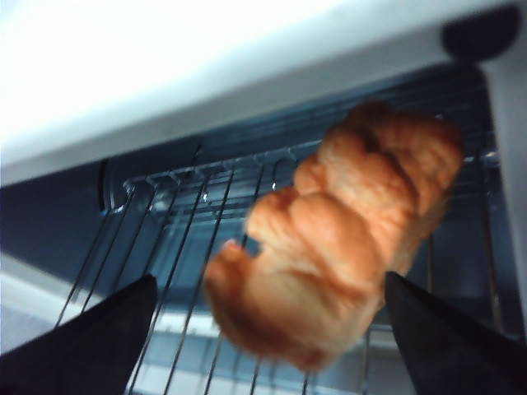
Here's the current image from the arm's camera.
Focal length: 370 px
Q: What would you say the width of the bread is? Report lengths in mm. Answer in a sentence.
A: I'd put it at 44 millimeters.
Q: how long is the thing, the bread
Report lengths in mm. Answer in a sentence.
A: I make the bread about 102 millimeters.
